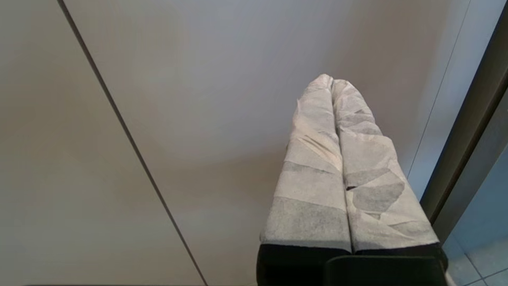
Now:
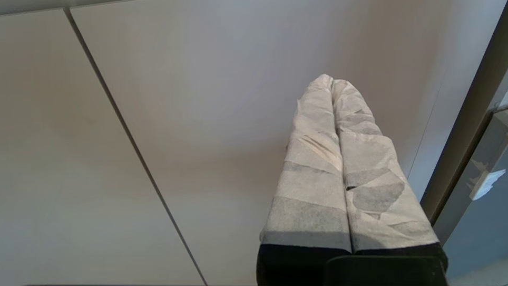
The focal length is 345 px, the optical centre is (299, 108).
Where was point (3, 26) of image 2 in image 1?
out of view
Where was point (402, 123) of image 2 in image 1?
[435, 9]
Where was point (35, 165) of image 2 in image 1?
out of view
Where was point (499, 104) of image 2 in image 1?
out of view
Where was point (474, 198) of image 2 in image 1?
out of view
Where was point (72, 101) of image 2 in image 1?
out of view
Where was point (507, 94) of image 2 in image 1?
out of view
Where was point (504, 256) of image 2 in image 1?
out of view
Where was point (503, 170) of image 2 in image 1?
out of view
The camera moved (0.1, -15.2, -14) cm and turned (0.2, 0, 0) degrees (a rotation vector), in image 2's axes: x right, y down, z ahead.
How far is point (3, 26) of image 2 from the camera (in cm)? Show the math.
In image 1: out of view, so can't triangulate
Depth ≈ 29.3 cm
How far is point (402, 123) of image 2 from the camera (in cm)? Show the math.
In image 1: (435, 9)
Lens distortion: small
Without the rotation = (435, 9) rotated by (-0.2, 0, 0) degrees = (435, 10)
Disparity in y = 10 - 123 = -113 px
Pixels from centre = 10 - 108 = -98 px
Depth = (focal length × move down - pixels from centre × move ahead) / disparity = (345 × (-15.2) - (-98) × (-14)) / (-113) = (-5244 - 1372) / (-113) = -6616 / (-113) = 58.5 cm
